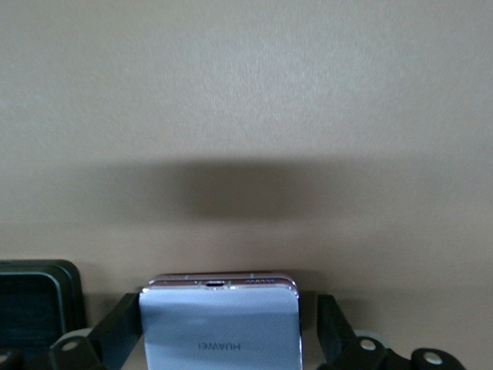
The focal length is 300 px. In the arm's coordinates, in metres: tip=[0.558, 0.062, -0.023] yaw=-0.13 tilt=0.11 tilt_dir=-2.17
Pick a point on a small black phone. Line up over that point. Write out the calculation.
Small black phone: pixel (31, 302)
Spot straight below the gripper: (230, 301)
Error right in the picture ~ -0.092 m
Error up in the picture ~ 0.013 m
Picture right, in the arm's axes = (cos(yaw), sin(yaw)) = (cos(-0.13), sin(-0.13)) = (0.992, -0.130)
Picture up, in the arm's axes = (-sin(yaw), cos(yaw)) = (0.130, 0.992)
Move = error right * picture right + error up * picture up = -0.092 * (0.992, -0.130) + 0.013 * (0.130, 0.992) = (-0.090, 0.025) m
Goal = tip + move = (0.558, 0.062) + (-0.090, 0.025) = (0.468, 0.087) m
Distance to move = sqrt((-0.090)**2 + 0.025**2) = 0.093 m
Lined up already (within 0.02 m)? 0.093 >= 0.02, so no
